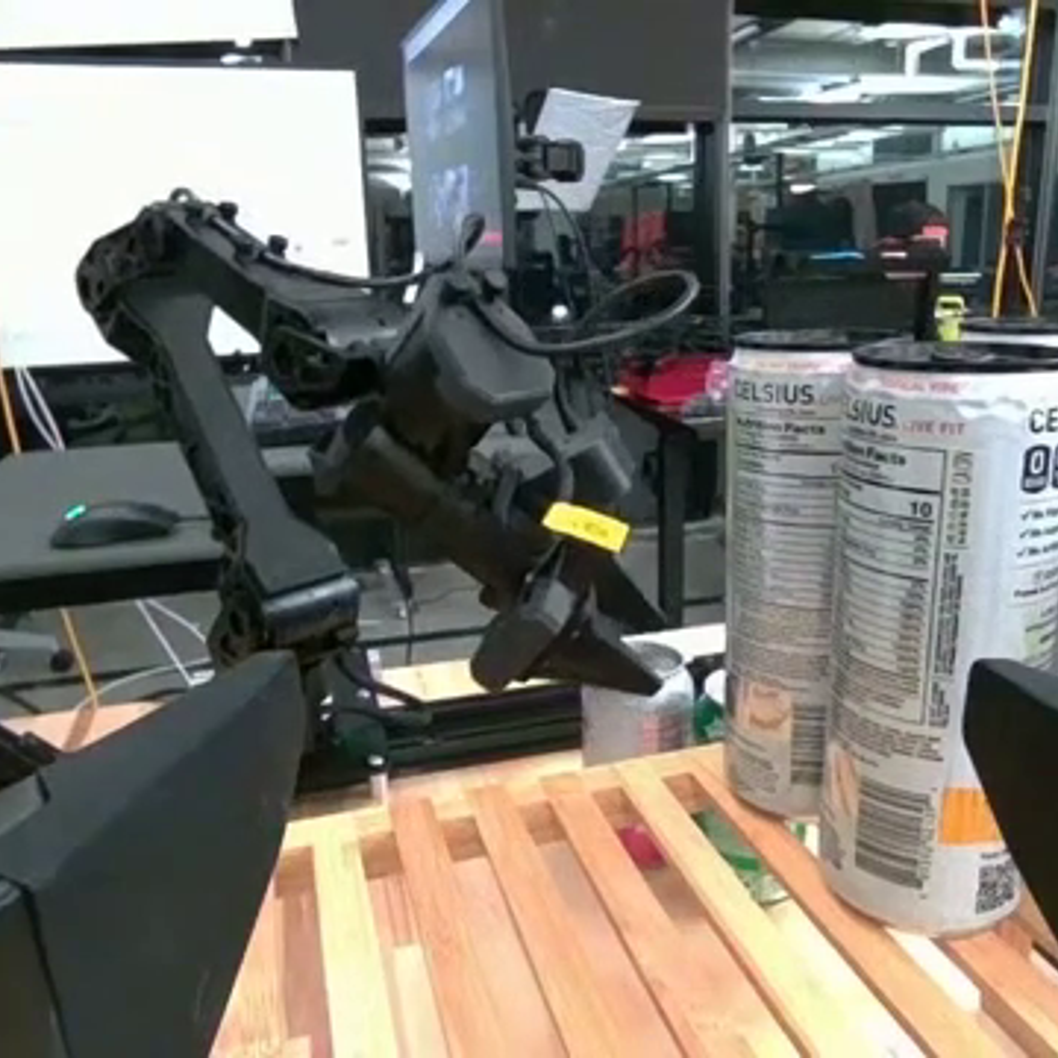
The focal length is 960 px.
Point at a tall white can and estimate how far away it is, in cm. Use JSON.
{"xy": [789, 362], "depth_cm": 27.8}
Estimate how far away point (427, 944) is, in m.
0.266
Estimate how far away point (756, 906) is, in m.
0.278
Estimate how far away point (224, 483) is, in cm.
60.6
